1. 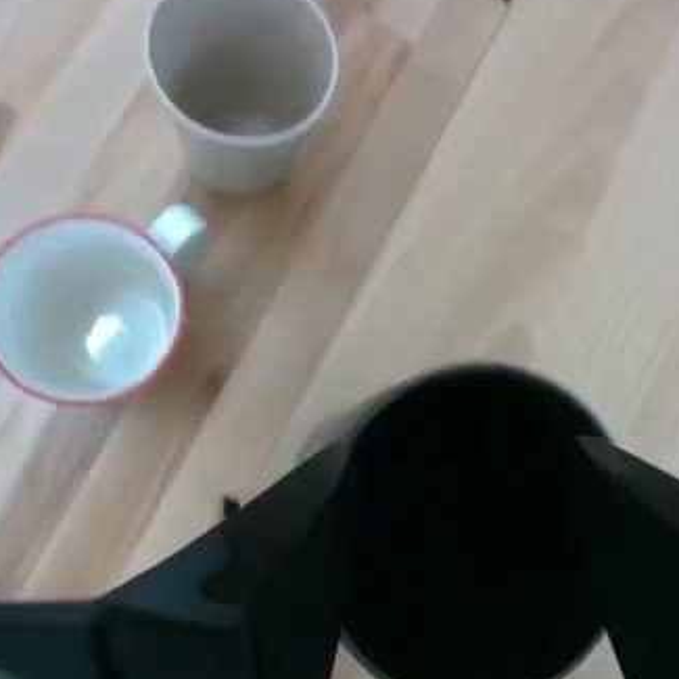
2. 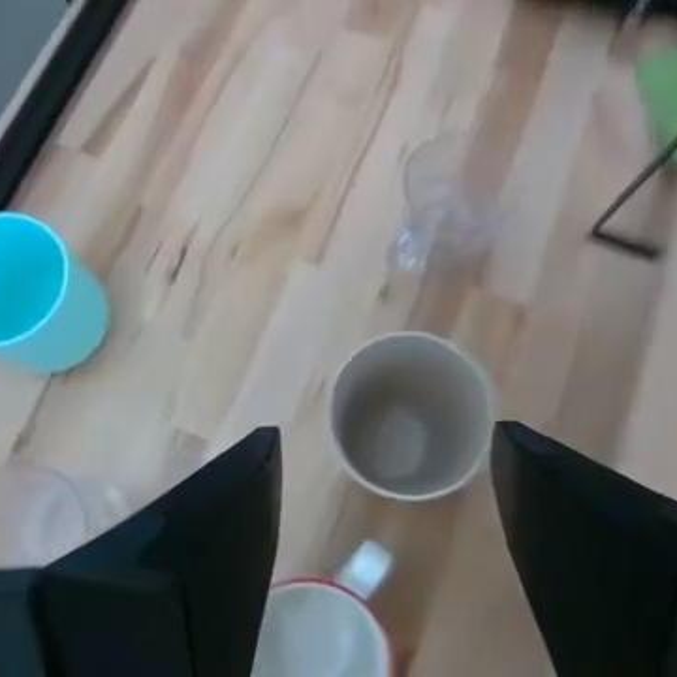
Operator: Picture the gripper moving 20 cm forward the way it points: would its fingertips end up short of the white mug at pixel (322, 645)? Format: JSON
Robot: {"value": false}
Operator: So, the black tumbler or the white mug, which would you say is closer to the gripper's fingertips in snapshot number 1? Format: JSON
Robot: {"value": "black tumbler"}
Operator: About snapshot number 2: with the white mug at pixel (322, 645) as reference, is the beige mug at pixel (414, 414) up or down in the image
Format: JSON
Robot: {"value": "up"}
